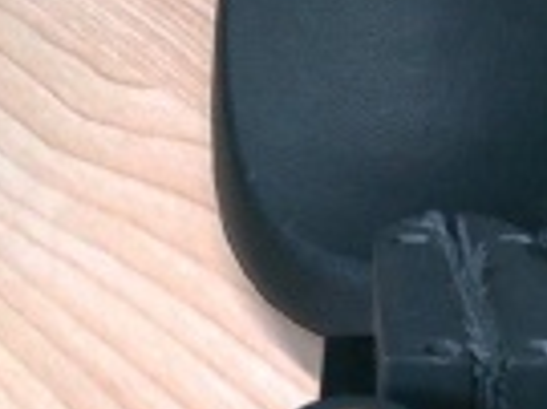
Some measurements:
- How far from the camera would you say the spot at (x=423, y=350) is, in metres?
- About 0.078 m.
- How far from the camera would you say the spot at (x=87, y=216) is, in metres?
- About 0.177 m.
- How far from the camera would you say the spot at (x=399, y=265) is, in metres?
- About 0.094 m.
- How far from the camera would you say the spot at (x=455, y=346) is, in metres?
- About 0.079 m.
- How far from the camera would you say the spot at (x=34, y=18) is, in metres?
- About 0.218 m.
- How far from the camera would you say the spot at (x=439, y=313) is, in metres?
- About 0.084 m.
